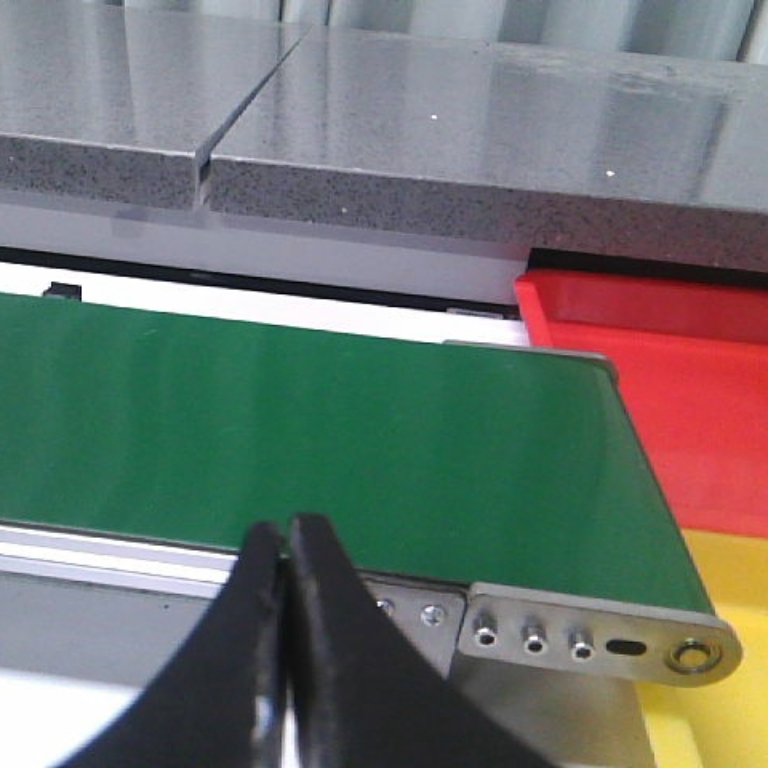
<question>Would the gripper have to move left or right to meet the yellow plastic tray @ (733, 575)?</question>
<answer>Going by the photo, right.</answer>
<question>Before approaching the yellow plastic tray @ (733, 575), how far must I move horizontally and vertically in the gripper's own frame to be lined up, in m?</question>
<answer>Move 0.182m right and 0.125m down.</answer>
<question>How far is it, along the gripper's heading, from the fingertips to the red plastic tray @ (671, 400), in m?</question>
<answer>About 0.331m along the axis.</answer>
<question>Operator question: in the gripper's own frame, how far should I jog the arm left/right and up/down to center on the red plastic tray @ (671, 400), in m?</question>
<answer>It's 0.223m right and 0.111m down.</answer>
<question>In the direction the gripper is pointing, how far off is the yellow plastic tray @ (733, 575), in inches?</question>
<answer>About 7.1in, forward only.</answer>
